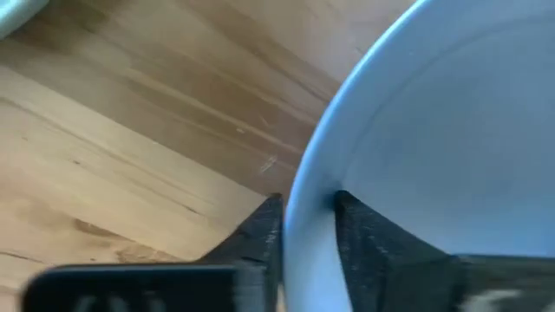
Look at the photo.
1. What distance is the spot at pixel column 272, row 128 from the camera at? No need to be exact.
0.11 m
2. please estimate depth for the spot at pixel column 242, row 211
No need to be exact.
0.12 m
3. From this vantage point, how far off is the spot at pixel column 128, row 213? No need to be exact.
0.11 m
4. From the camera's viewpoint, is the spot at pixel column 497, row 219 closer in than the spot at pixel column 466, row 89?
no
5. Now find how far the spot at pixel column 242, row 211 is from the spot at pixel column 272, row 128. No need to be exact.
0.04 m
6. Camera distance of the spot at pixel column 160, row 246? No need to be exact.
0.12 m
